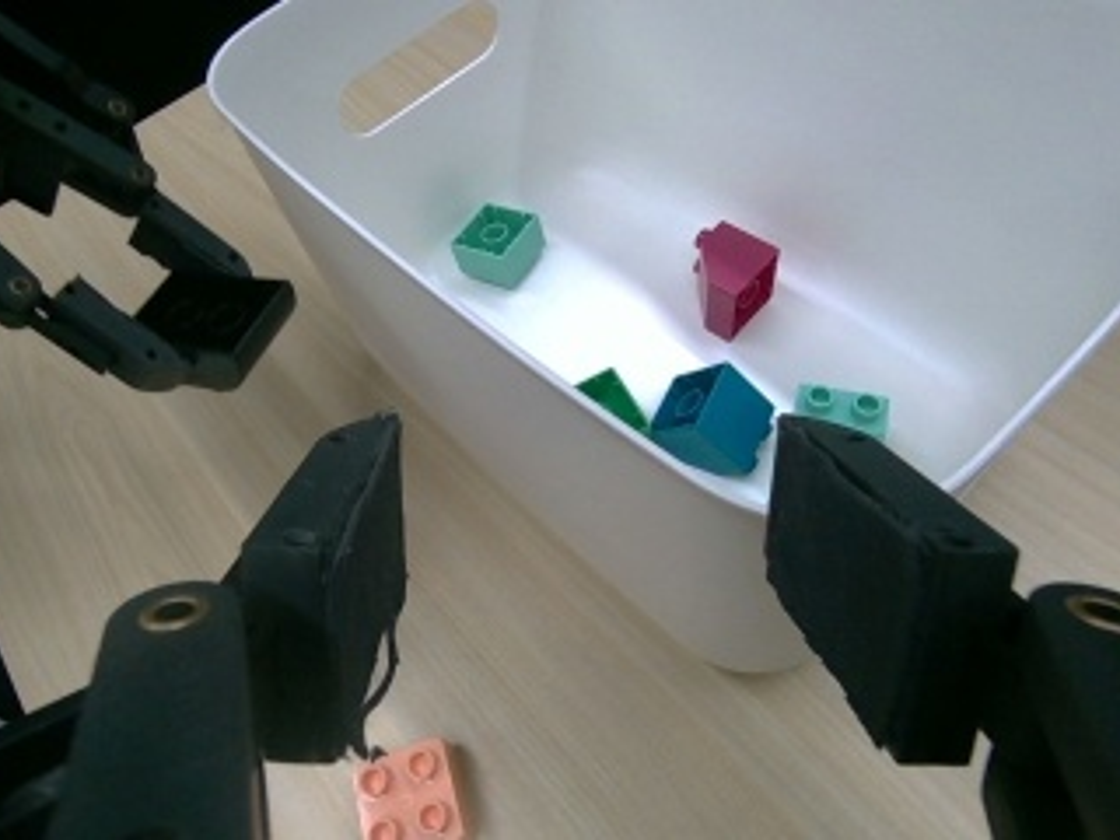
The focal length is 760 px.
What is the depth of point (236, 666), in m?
0.061
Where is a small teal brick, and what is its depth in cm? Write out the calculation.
Position in the image: (715, 414)
Edges: (665, 392), (762, 440)
Size in the image = √((762 − 665)² + (440 − 392)²) = 108 px
Actual size ≈ 4.3 cm
Depth = focal length × actual size / size in the image = 760 × 4.3 / 108 = 30.3 cm
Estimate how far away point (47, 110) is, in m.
0.219
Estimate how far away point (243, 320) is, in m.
0.231
